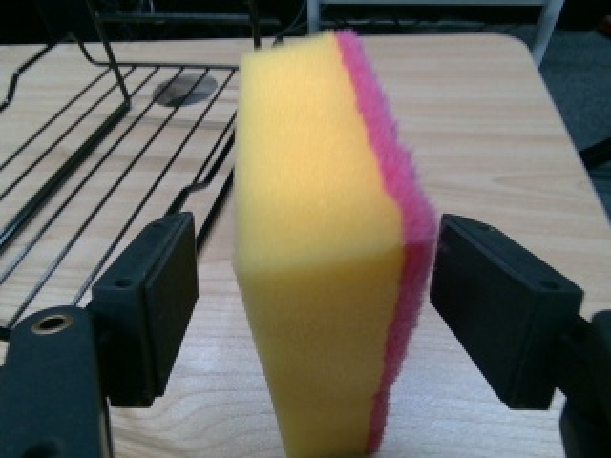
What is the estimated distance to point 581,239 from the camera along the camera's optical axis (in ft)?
0.633

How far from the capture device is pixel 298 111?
0.080 metres

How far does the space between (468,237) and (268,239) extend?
50mm

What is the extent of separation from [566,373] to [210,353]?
12.6cm

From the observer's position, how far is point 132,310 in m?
0.068

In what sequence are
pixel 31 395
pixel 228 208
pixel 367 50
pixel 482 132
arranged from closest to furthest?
pixel 31 395 < pixel 228 208 < pixel 482 132 < pixel 367 50

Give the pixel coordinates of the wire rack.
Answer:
[21, 163]

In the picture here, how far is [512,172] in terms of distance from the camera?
22.4cm

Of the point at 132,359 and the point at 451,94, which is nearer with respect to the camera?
the point at 132,359

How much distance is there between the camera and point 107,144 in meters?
0.267

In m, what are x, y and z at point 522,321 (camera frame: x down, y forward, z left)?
(0.016, 0.073, -0.037)

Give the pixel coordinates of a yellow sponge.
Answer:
(317, 237)

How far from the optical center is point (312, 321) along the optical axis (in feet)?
0.221

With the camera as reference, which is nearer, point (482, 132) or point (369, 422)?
point (369, 422)

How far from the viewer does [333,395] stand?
0.091 m

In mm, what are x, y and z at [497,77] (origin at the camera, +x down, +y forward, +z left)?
(-103, 288, -130)

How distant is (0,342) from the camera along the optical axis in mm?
172

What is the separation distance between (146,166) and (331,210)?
0.703 ft

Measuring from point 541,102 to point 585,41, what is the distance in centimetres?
177.3
